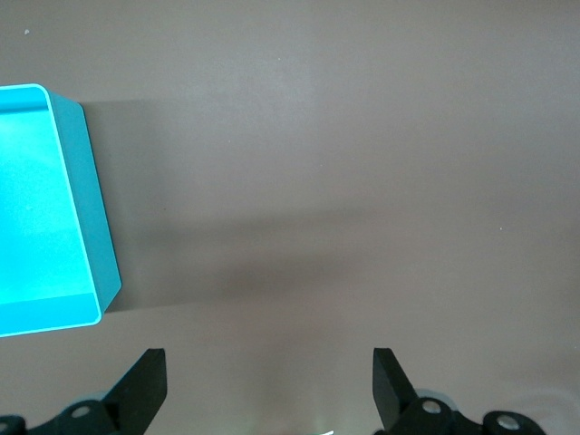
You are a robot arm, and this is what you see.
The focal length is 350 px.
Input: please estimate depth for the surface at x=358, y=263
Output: I'd say 60.8 cm.
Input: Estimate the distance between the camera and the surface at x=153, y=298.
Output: Around 59.1 cm.
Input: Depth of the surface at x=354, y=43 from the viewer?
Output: Close to 52.6 cm.
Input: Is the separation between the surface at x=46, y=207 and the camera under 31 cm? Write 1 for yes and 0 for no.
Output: 0
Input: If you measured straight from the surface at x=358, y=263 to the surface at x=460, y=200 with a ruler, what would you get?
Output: Around 20.5 cm.
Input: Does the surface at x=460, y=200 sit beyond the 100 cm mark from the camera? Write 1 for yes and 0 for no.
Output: 0
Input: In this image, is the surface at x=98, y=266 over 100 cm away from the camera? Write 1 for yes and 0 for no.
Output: 0
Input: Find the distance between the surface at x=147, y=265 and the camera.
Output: 57.6 cm from the camera.
